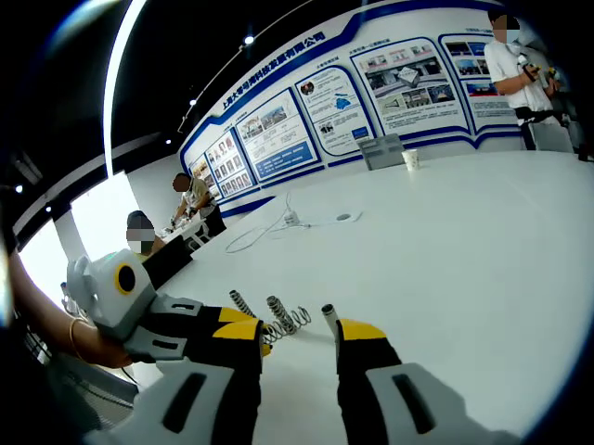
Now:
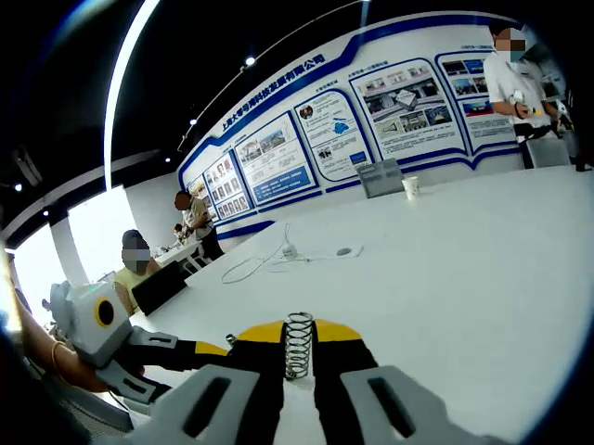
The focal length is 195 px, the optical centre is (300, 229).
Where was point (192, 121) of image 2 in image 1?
[192, 102]
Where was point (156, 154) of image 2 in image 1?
[156, 137]
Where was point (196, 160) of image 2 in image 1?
[197, 140]
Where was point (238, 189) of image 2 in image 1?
[241, 166]
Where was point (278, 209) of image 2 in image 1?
[281, 184]
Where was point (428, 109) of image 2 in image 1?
[431, 87]
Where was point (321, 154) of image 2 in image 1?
[323, 129]
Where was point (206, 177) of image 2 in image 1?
[208, 156]
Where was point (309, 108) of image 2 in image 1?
[310, 84]
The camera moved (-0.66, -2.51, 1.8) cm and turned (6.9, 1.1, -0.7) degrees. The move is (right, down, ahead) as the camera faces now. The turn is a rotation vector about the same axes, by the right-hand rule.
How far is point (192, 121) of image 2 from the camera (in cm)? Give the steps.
In image 1: (192, 102)
Lens distortion: too large to triangulate
Depth by eye: about 254.0 cm
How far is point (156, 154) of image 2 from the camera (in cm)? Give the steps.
In image 1: (156, 137)
Lens distortion: too large to triangulate
Depth by eye: about 321.6 cm
